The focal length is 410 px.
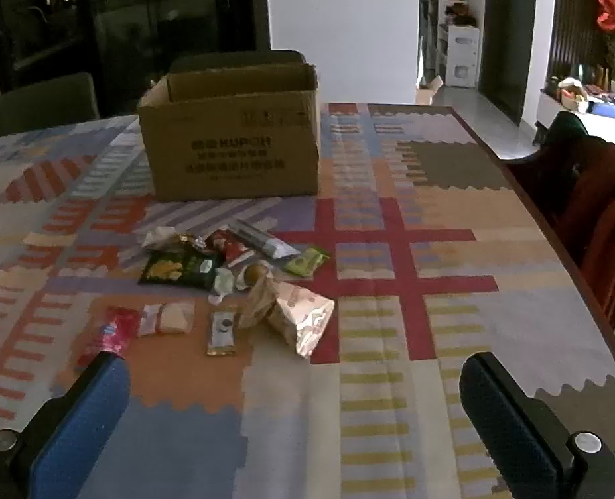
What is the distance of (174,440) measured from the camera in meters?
0.287

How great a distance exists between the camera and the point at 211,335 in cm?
36.4

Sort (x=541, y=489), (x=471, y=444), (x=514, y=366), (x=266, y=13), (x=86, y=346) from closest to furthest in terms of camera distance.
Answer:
1. (x=541, y=489)
2. (x=471, y=444)
3. (x=514, y=366)
4. (x=86, y=346)
5. (x=266, y=13)

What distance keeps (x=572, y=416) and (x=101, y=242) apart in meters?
0.567

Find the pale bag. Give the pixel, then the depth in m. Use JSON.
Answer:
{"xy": [300, 311], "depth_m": 0.356}

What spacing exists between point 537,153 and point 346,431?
67.3 cm

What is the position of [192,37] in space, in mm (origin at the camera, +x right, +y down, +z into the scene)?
(-494, -918, 1554)

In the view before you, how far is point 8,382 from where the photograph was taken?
31.4cm

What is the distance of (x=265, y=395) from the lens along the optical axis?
321 millimetres

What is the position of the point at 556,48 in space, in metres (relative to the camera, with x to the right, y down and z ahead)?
(1.631, -1.285, 2.060)

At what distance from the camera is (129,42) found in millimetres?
1553

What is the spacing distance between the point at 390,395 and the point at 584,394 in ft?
0.604

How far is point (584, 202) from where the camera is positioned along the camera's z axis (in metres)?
0.561

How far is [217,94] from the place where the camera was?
0.598 m

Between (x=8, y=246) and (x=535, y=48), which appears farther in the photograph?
(x=535, y=48)

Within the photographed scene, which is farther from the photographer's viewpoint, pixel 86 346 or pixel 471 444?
pixel 86 346

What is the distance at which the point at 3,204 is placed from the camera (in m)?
0.595

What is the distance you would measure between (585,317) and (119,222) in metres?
0.596
